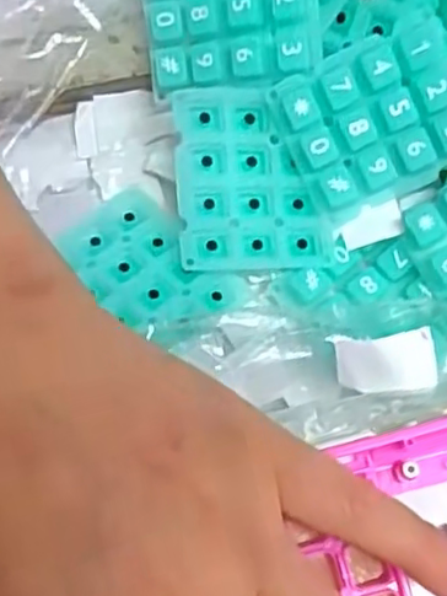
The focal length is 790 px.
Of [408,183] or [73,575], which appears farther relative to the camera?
[408,183]

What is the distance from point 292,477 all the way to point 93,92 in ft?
0.558

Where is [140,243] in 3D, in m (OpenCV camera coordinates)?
(-0.028, -0.018, 0.269)

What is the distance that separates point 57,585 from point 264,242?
0.456ft

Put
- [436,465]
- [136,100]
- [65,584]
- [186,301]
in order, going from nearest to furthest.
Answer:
[65,584]
[436,465]
[186,301]
[136,100]

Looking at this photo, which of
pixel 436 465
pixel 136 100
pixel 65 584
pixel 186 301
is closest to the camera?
pixel 65 584

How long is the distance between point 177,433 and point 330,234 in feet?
0.373

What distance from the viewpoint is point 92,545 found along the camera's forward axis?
0.516 feet

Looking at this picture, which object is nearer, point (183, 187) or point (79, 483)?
point (79, 483)

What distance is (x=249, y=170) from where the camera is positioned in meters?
0.267

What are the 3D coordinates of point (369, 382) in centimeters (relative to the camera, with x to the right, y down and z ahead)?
(4.3, 2.5, 22.9)

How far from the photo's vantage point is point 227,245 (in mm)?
261

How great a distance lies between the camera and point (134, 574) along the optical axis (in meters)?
0.156

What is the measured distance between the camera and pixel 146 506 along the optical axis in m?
0.163

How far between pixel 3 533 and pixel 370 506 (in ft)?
0.273

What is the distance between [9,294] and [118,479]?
0.153 feet

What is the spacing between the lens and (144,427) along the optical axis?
0.563 ft

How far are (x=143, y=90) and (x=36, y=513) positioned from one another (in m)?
0.176

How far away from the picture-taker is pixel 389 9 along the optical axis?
0.259m

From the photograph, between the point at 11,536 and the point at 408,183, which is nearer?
the point at 11,536

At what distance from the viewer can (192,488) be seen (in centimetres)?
16.9

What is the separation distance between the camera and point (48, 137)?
29.7 cm

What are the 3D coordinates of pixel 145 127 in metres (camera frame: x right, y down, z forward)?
(-0.027, -0.060, 0.288)
